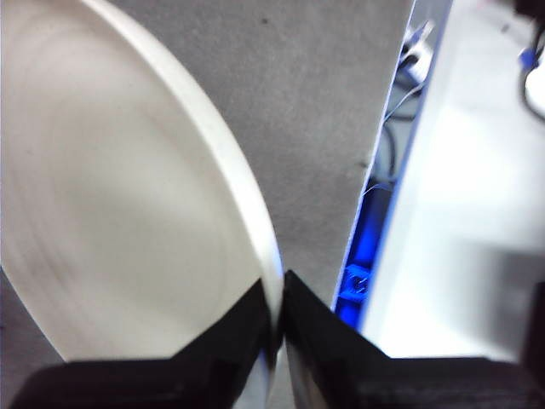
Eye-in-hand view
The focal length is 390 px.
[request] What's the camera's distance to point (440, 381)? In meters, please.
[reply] It's about 0.053 m away.
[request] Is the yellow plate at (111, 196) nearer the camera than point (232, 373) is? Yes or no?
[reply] No.
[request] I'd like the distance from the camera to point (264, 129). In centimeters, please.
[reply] The camera is 34.1 cm from point (264, 129).
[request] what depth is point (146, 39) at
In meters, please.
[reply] It's about 0.109 m away.
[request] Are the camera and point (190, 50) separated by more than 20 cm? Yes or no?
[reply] Yes.
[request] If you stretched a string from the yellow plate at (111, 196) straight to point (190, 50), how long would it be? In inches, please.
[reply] Roughly 9.5 in in a straight line.
